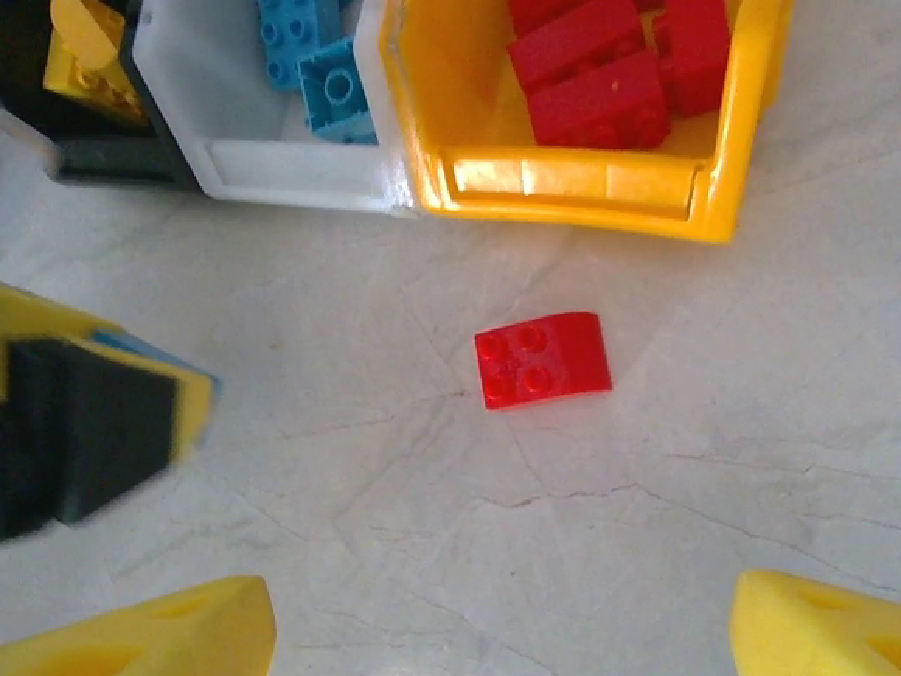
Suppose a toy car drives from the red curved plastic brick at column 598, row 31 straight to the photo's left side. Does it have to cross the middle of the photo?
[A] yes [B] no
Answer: A
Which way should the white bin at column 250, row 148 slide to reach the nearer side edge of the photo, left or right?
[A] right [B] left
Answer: B
